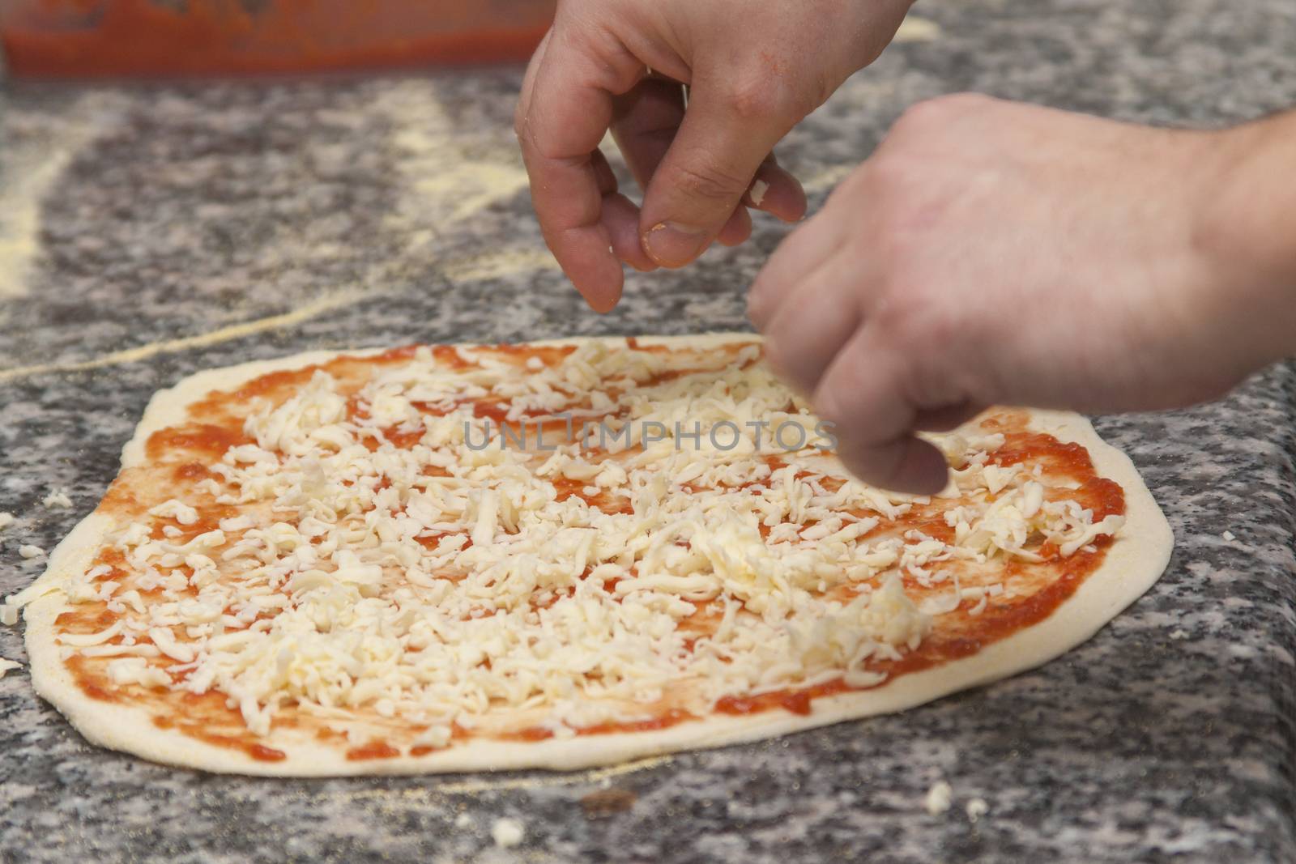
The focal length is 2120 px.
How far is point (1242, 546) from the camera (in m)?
0.635
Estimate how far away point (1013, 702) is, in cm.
57.7
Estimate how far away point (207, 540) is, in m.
0.646
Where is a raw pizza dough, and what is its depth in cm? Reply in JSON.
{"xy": [612, 746], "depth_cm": 56.1}
